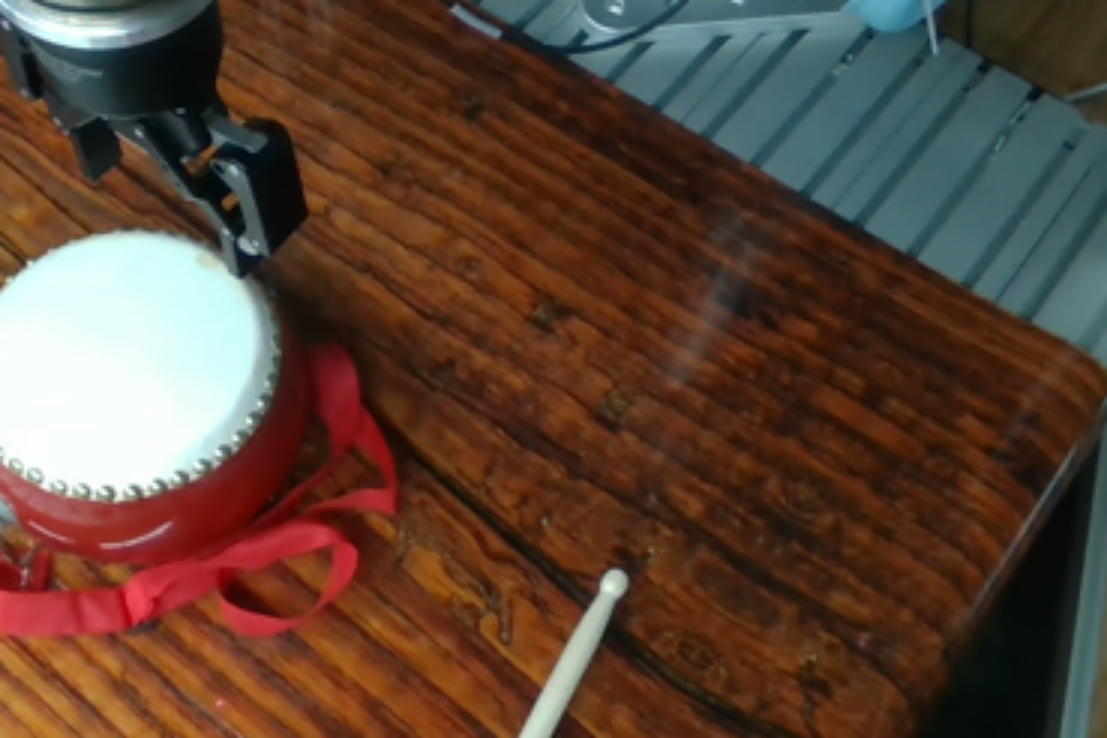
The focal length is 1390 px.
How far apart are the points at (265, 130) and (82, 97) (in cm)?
7.0
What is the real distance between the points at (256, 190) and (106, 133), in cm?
13.0
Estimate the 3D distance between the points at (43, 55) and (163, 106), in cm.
4.8
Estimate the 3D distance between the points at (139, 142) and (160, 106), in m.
0.036
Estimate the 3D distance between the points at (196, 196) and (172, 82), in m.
0.063
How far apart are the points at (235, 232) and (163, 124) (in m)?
0.057
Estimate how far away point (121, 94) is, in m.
0.522
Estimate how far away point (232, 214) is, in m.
0.587
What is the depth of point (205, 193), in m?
0.579
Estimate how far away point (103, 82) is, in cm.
51.6
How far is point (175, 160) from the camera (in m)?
0.569
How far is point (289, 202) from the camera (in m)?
0.581
